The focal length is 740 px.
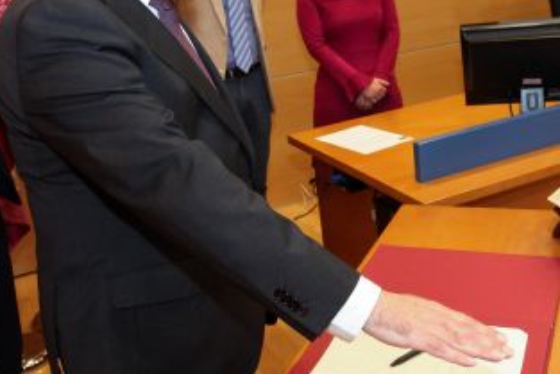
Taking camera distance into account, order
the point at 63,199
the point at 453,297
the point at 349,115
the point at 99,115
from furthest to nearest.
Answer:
the point at 349,115 > the point at 453,297 > the point at 63,199 > the point at 99,115

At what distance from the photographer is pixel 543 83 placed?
2.31 m

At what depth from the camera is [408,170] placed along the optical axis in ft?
7.42

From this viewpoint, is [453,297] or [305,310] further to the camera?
[453,297]

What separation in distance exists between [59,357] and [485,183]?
1.30 m

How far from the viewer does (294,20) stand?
4.10 metres

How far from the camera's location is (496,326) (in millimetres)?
1279

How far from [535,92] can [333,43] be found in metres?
1.23

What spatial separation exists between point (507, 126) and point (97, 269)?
4.90 ft

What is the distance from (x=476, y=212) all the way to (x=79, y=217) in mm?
1026

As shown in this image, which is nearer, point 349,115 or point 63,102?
point 63,102

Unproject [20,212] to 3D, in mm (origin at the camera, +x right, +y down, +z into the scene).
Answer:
(-966, 91, 2805)

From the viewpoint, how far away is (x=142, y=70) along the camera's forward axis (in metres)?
1.02

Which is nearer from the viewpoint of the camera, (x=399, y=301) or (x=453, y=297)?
(x=399, y=301)

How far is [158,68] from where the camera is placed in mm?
1031

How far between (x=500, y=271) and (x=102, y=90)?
2.94 ft

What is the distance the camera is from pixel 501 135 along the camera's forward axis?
7.33ft

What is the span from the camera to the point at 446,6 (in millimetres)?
4526

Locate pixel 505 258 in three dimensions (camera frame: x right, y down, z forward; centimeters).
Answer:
(46, 15, 152)

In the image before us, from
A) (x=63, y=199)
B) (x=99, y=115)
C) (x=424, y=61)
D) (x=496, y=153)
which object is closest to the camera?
(x=99, y=115)

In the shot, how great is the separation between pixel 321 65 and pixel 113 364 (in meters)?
2.35

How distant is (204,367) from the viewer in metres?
1.22

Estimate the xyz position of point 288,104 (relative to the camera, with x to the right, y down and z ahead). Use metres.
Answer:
(0.05, -0.48, 4.24)
